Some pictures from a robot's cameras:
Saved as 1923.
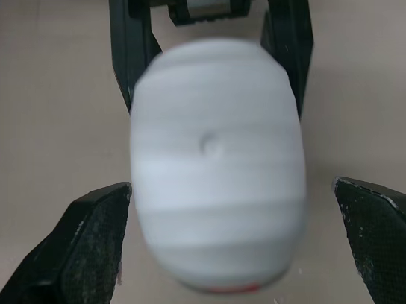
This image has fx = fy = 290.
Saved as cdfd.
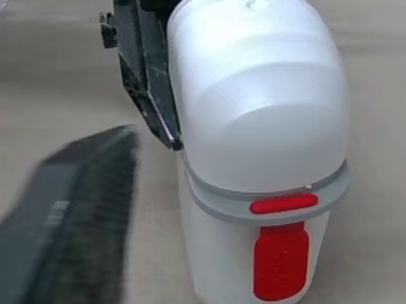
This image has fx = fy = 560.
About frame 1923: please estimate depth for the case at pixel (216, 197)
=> The camera is 7.1cm from the case at pixel (216, 197).
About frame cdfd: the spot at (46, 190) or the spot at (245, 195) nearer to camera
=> It looks like the spot at (46, 190) is nearer.
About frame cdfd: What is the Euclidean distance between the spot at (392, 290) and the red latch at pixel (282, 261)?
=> It comes to 6.3cm.
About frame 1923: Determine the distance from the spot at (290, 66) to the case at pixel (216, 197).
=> approx 5.9cm
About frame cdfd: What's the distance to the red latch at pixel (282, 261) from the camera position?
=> 16.1cm from the camera.
